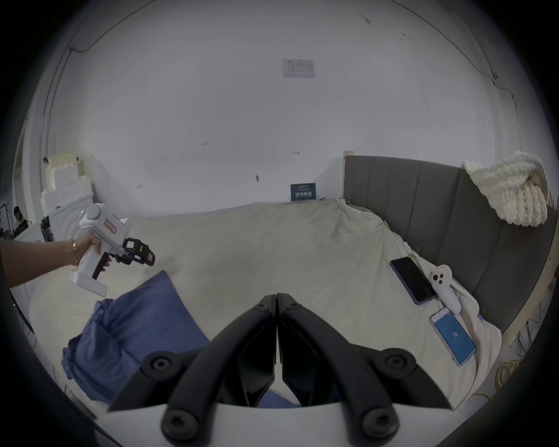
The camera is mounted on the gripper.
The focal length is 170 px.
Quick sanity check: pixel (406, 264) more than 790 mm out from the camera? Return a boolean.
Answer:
False
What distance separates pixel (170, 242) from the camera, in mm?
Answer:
632 mm.
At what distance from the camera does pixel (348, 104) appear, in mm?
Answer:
907 mm.
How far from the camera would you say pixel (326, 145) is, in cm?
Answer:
101.9 cm.
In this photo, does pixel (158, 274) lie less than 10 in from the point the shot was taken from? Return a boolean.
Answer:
False
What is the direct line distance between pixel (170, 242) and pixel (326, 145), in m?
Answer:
1.082 m.
